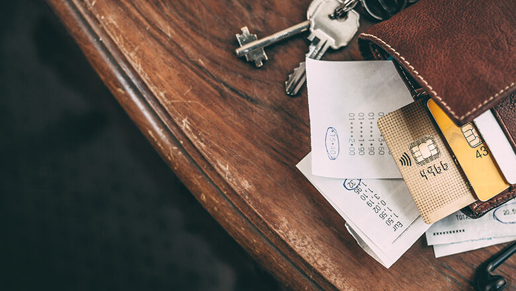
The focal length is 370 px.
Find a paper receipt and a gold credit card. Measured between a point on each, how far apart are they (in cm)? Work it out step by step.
Paper receipt: pixel (374, 211), depth ≈ 17.8 cm
Gold credit card: pixel (425, 162), depth ≈ 16.7 cm
Gap in the image plane ≈ 3.1 cm
Depth gap = 17.8 − 16.7 = 1.1 cm
Distance = √(gap in the image plane² + depth gap²) = √(3.1² + 1.1²) = 3.3 cm
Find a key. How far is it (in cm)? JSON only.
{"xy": [253, 53], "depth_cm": 19.0}
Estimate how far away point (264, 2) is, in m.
0.200
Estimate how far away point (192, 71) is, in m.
0.189
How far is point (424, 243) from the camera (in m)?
0.186
